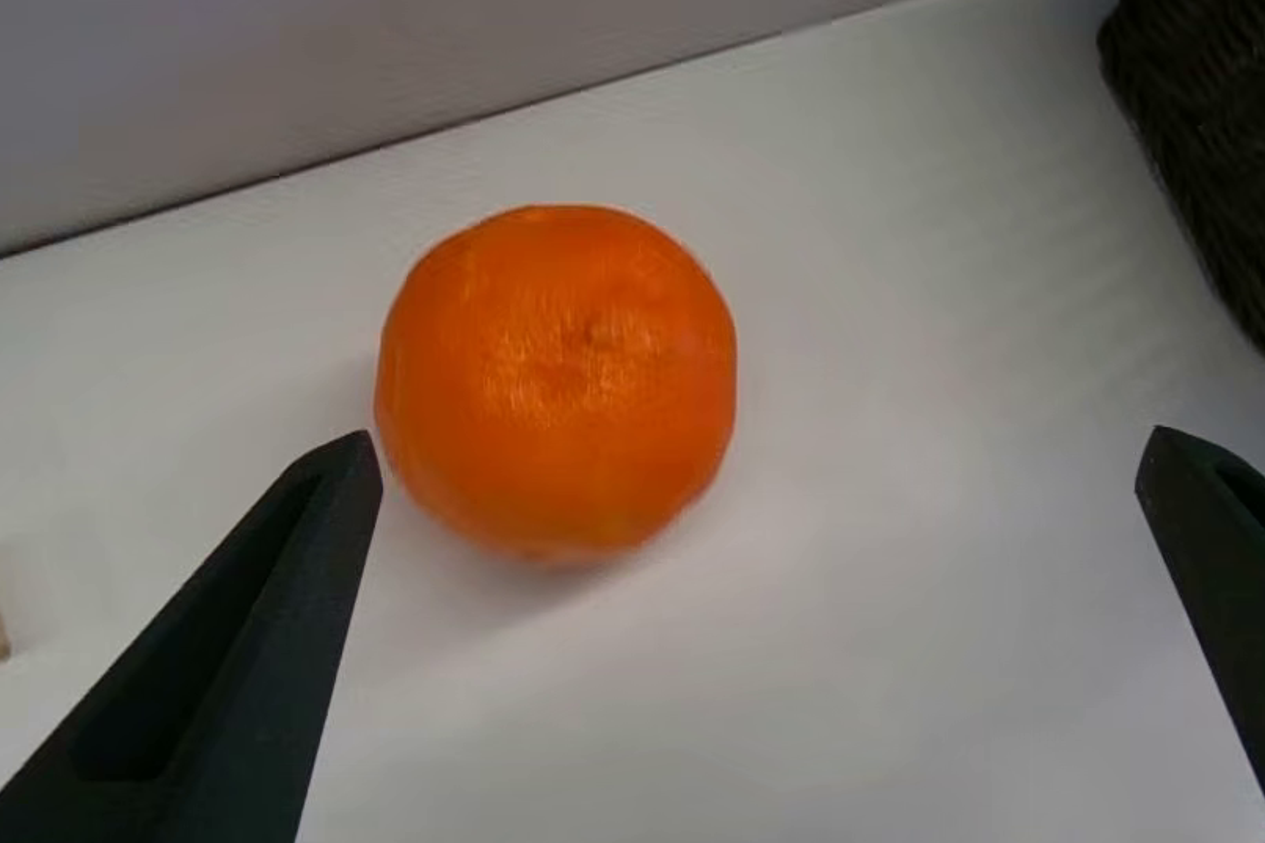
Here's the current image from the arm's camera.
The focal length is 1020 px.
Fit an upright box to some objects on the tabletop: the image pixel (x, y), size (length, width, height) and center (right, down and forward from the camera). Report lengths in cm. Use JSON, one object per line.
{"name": "orange fruit", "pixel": [556, 383], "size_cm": [6.8, 6.2, 7.3], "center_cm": [-1.8, 0.0, 22.0]}

